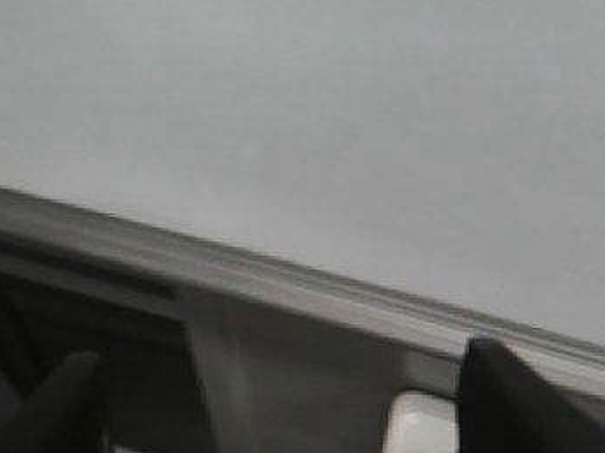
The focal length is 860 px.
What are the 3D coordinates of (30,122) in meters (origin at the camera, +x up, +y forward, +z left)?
(0.039, 0.324, 0.103)

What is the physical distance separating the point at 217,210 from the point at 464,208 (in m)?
0.089

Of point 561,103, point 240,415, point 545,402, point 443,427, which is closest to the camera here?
point 545,402

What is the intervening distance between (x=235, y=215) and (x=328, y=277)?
1.60 inches

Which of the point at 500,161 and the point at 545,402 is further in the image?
the point at 500,161

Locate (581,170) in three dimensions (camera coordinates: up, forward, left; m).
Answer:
(0.018, 0.274, -0.088)

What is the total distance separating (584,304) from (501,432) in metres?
0.203

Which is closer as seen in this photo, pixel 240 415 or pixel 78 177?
pixel 78 177

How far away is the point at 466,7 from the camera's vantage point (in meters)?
0.266

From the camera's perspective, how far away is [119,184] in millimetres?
323

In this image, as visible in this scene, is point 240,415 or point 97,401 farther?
point 240,415

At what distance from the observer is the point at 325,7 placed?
27.8cm

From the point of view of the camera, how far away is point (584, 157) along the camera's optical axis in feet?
0.892

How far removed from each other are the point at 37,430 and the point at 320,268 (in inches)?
8.79

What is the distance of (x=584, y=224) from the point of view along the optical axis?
0.918 feet

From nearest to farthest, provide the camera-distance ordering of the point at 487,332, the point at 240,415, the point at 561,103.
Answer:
the point at 561,103, the point at 487,332, the point at 240,415

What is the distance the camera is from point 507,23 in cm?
26.4

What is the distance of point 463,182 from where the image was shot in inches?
11.25

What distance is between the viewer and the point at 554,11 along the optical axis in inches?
10.19

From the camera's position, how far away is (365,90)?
284mm

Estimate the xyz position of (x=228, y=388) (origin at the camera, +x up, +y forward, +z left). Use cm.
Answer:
(-9.0, 48.6, 4.1)

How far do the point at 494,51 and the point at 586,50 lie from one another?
2.7cm

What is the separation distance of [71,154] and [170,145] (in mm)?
41
